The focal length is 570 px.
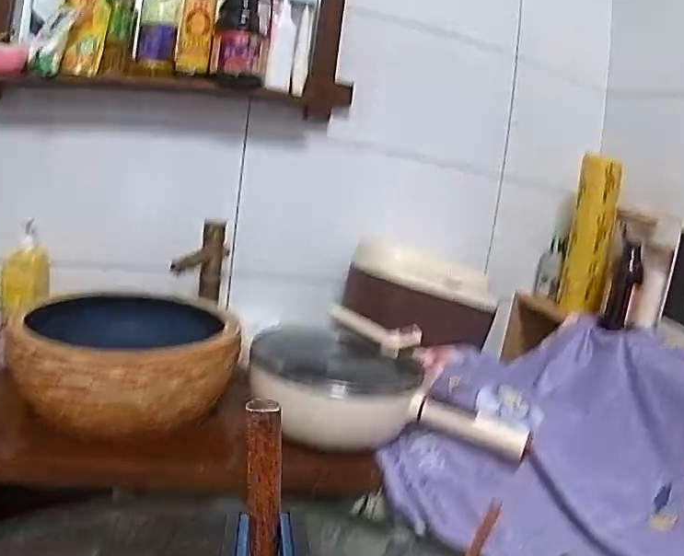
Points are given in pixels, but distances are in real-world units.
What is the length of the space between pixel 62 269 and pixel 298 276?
0.49 meters

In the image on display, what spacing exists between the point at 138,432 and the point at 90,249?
46.7 cm

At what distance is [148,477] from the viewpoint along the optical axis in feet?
2.26

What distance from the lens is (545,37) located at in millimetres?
1247

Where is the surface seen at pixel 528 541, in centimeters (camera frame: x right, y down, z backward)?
(28.8, 37.3, -73.7)

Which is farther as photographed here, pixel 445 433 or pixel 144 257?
pixel 144 257

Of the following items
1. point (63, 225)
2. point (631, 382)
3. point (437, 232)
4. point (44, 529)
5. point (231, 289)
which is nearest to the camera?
point (44, 529)

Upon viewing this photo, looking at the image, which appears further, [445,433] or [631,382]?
[631,382]

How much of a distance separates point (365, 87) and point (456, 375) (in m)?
0.62

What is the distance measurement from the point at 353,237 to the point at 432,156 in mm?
257

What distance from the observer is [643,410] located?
89.2 centimetres

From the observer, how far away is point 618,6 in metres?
1.26

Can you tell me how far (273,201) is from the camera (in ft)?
3.78

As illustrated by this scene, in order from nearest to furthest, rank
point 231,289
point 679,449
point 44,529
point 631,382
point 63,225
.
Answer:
point 44,529, point 679,449, point 631,382, point 63,225, point 231,289

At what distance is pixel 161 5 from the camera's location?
933 mm

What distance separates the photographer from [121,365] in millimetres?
696

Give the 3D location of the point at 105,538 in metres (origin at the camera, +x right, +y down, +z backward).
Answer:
(-0.261, 0.286, -0.539)

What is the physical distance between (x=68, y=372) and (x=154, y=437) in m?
0.17

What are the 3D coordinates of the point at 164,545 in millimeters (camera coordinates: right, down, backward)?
(-194, 293, -551)

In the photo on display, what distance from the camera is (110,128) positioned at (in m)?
1.02

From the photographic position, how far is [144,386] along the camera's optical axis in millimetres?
715

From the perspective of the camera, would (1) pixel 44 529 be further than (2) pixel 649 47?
No

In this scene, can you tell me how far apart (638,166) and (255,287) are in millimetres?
950
